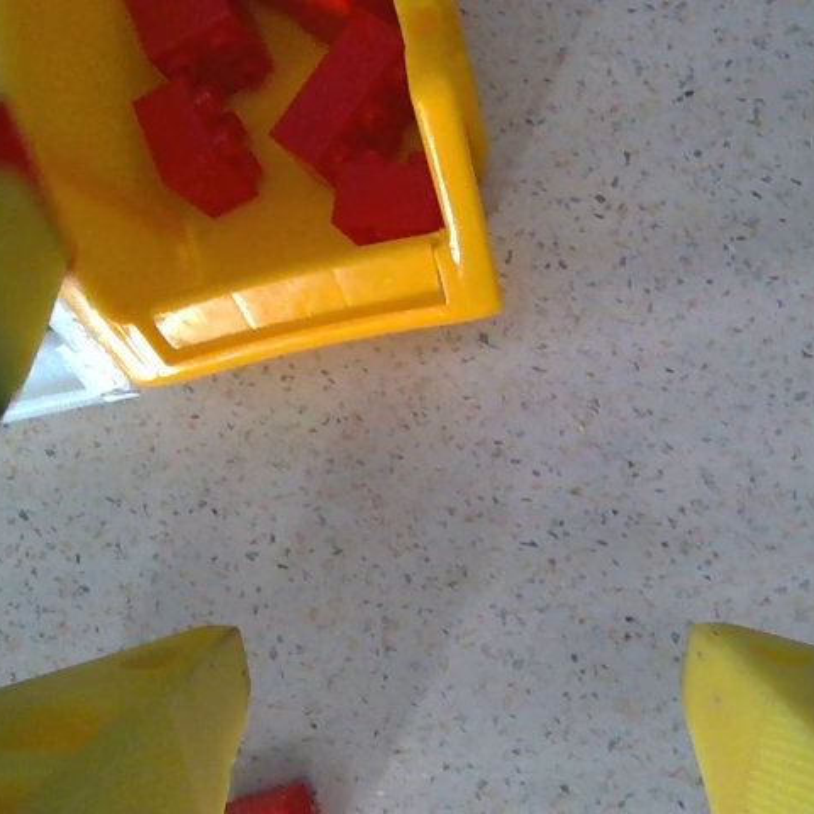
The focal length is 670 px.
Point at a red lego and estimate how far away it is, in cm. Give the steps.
Position in the image: (197, 139)
Edge pixels: (156, 167), (241, 124)
Size in pixels = √((241 − 156)² + (167 − 124)²) = 95 px
True size ≈ 3.1 cm
Depth = focal length × true size ÷ size in pixels = 670 × 3.1 ÷ 95 = 21.9 cm
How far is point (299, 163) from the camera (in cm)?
21.4
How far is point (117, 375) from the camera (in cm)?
20.5
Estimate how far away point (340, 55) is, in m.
0.200
